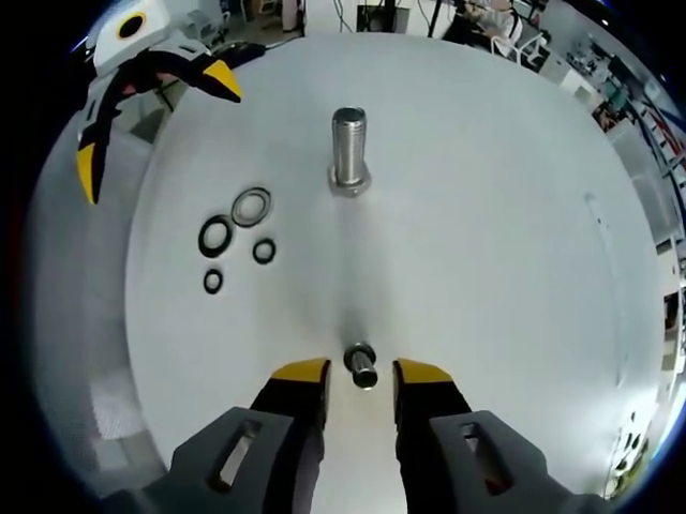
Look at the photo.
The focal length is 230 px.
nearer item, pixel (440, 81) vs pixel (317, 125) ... pixel (317, 125)
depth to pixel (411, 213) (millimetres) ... 162
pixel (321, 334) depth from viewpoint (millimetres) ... 138
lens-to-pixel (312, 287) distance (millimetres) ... 146
